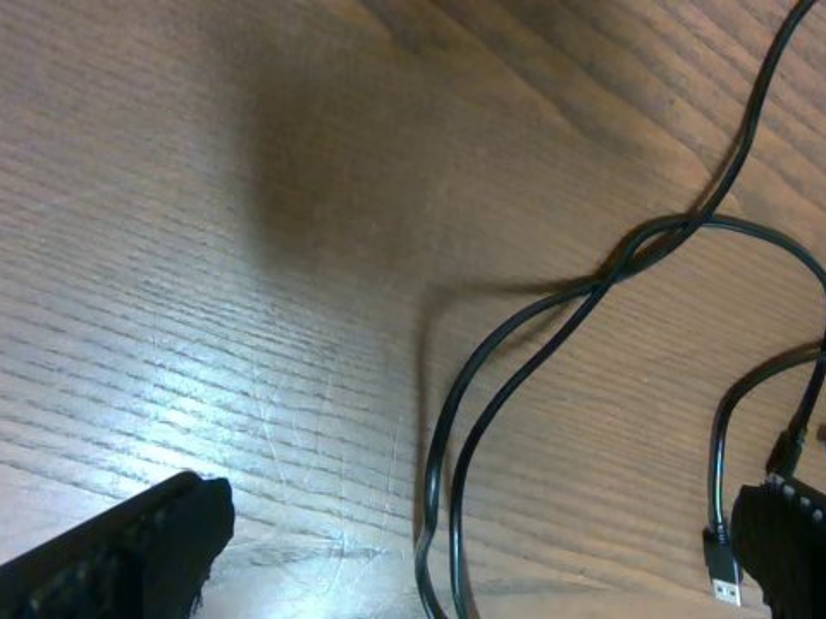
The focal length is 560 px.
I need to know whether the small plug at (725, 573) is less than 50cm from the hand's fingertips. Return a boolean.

True

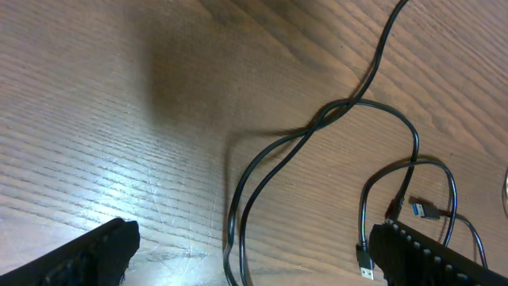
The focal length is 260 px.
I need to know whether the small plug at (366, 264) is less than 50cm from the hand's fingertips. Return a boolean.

True

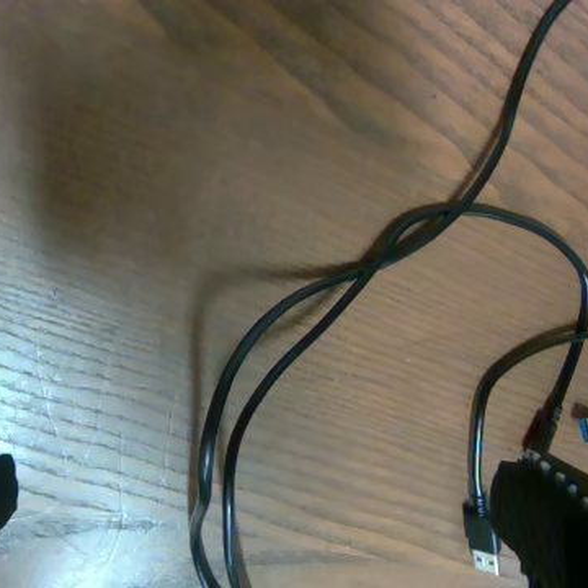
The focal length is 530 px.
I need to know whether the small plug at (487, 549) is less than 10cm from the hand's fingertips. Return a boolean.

False

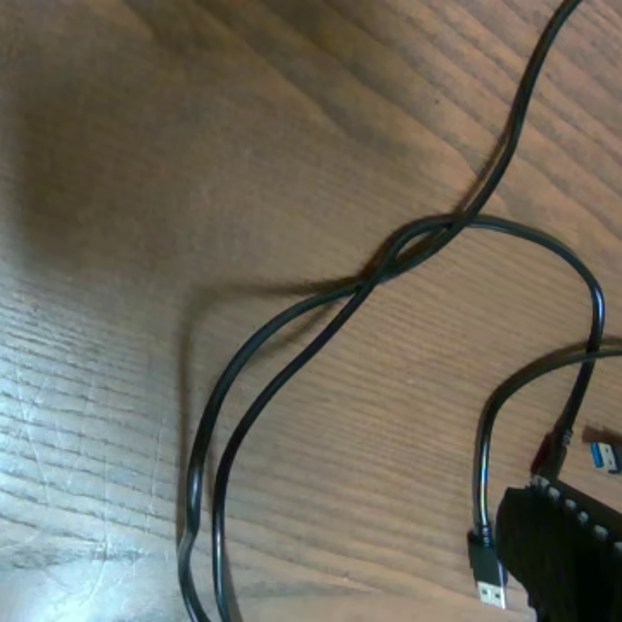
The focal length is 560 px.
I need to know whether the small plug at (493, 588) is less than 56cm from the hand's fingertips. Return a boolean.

True

